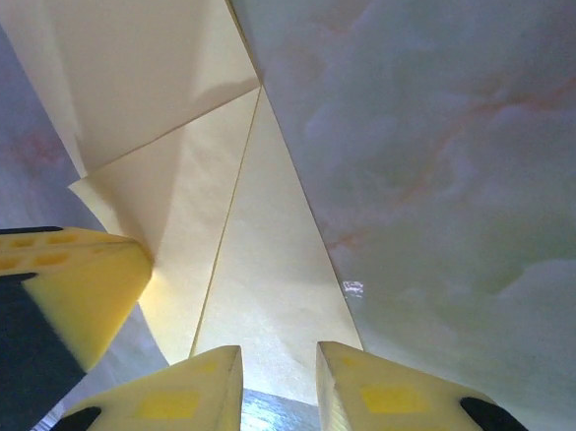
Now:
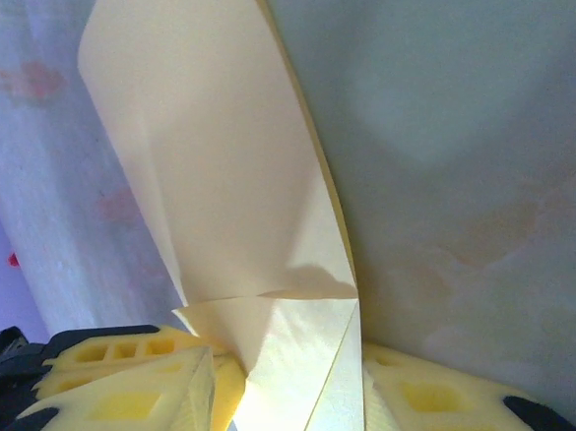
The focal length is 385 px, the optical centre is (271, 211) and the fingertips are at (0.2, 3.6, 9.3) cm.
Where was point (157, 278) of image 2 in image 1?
[57, 163]
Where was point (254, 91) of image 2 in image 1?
out of view
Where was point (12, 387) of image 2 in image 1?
out of view
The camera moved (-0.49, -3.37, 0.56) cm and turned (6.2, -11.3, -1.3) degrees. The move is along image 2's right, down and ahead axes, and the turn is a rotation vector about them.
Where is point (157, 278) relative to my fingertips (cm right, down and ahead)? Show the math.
In image 1: (57, 163)
Lens distortion: small
Without the rotation = (57, 163) rotated by (-6.2, 11.3, 1.3) degrees = (149, 204)
Disparity in y = 204 - 278 = -74 px
Pixels from centre = 204 - 211 = -7 px
Depth = (focal length * move down - pixels from centre * move ahead) / disparity = (385 * (-3.37) - (-7) * 0.56) / (-74) = (-1297.45 - (-3.92)) / (-74) = -1293.53 / (-74) = 17.5 cm
Right of the camera = (x - centre x) * depth / focal length = (157 - 271) * 17.5 / 385 = -5.2 cm
Down from the camera = (y - centre y) * depth / focal length = (278 - 211) * 17.5 / 385 = 3.0 cm
From the fingertips = (right, down, depth) - fingertips = (-5.2, 3.0, 17.5) - (0.2, 3.6, 9.3) = (-5.4, -0.6, 8.2) cm
Between the fingers? no
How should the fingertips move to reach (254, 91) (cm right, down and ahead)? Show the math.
In image 1: out of view, so can't triangulate
Estimated depth: about 9.0 cm
Right of the camera = (x - centre x) * depth / focal length = (254 - 271) * 9.0 / 385 = -0.4 cm
Down from the camera = (y - centre y) * depth / focal length = (91 - 211) * 9.0 / 385 = -2.8 cm
From the fingertips = (right, down, depth) - fingertips = (-0.4, -2.8, 9.0) - (0.2, 3.6, 9.3) = (-0.6, -6.4, -0.3) cm
Between the fingers? no
